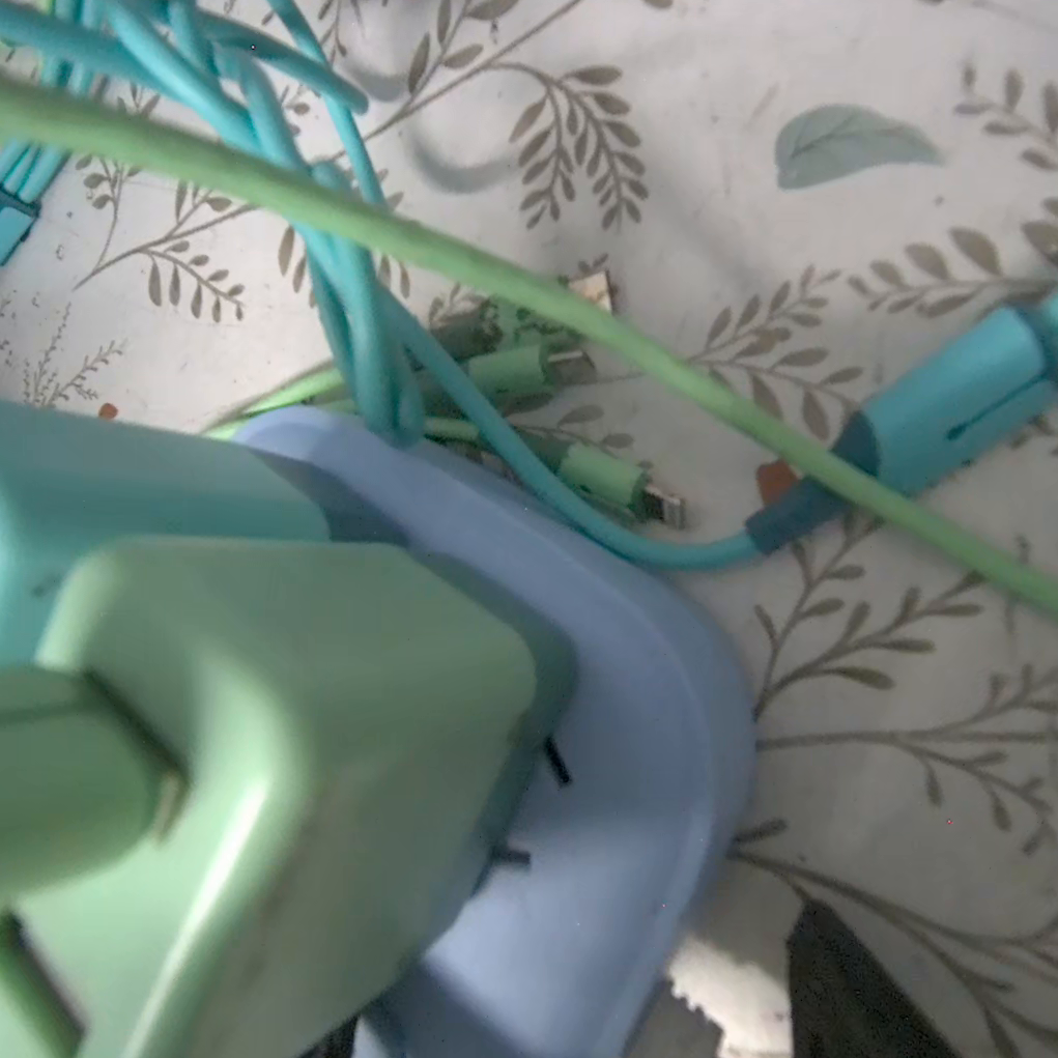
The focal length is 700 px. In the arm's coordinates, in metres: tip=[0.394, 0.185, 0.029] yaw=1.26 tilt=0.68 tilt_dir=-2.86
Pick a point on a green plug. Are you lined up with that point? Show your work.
Green plug: pixel (264, 788)
Going straight down, the gripper lands at: (572, 940)
Error right in the picture ≈ 0.005 m, ignoring height (the point only appears left of the landing spot because of the viewpoint)
Error up in the picture ≈ 0.032 m
Picture right, in the arm's axes = (cos(yaw), sin(yaw)) = (cos(1.26), sin(1.26)) = (0.306, 0.952)
Picture up, in the arm's axes = (-sin(yaw), cos(yaw)) = (-0.952, 0.306)
Move = error right * picture right + error up * picture up = 0.005 * (0.306, 0.952) + 0.032 * (-0.952, 0.306) = (-0.029, 0.015) m
Target = tip + move = (0.394, 0.185) + (-0.029, 0.015) = (0.365, 0.200) m
Distance to move = sqrt((-0.029)^2 + 0.015^2) = 0.033 m
Lined up (within 0.02 m)? 0.033 >= 0.02, so no
